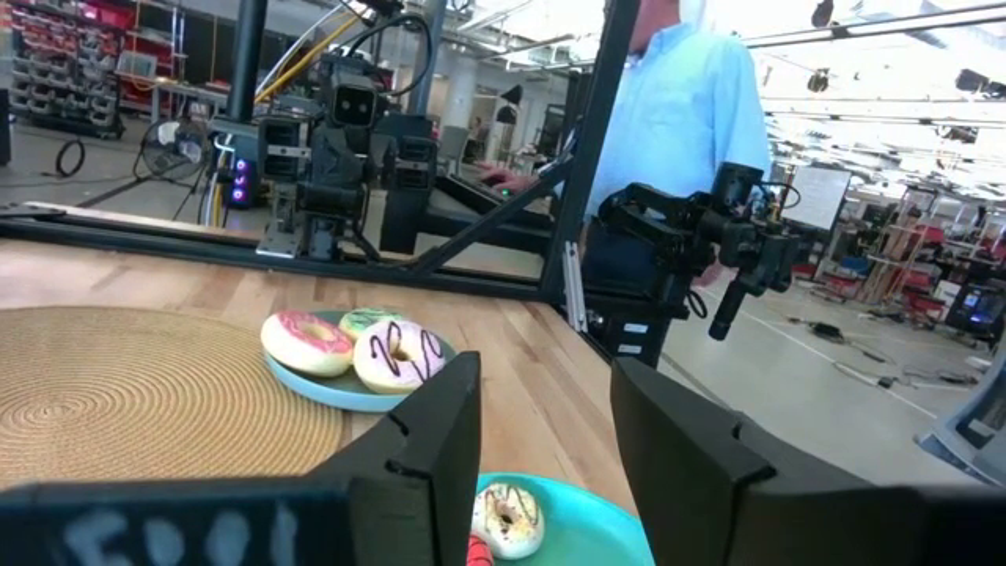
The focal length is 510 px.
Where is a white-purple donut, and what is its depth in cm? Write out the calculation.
Position in the image: (396, 352)
Opposite edges: (354, 357), (444, 357)
Size in the image = 444 - 354 = 90 px
Actual size ≈ 6.9 cm
Depth = focal length × actual size / size in the image = 510 × 6.9 / 90 = 39.1 cm
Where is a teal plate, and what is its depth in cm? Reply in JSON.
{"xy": [594, 535], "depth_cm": 26.8}
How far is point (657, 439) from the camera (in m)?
0.08
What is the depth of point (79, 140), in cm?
285.7
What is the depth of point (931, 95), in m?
3.86
